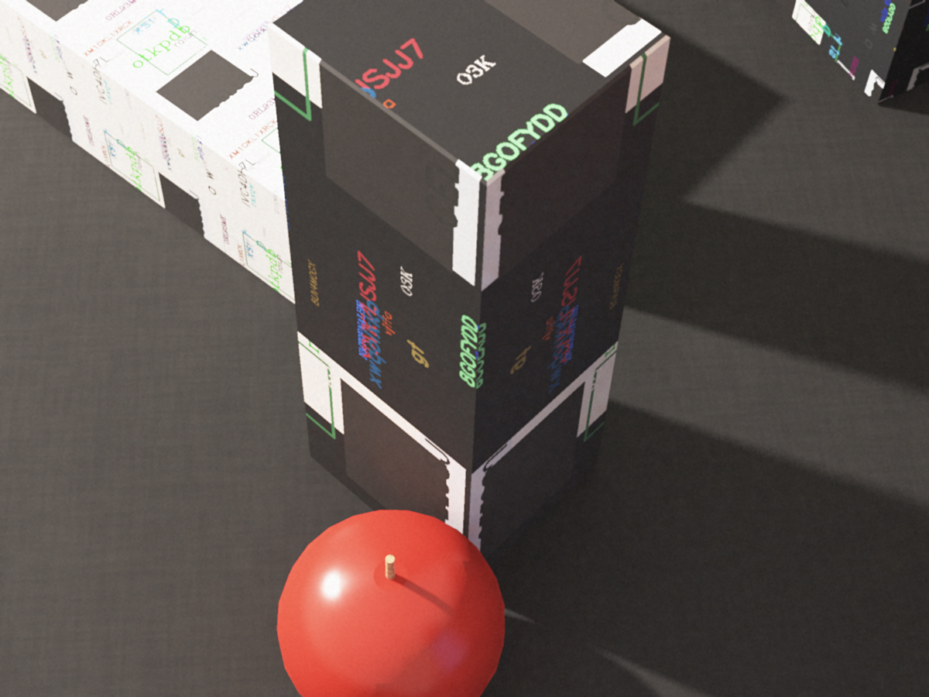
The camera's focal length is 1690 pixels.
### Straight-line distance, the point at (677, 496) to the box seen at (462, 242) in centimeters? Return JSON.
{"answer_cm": 19.6}

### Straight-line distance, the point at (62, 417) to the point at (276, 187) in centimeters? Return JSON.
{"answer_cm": 11.0}

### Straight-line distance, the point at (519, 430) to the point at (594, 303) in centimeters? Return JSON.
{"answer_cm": 4.5}

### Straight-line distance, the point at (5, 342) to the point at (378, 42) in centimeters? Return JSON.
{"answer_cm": 25.2}

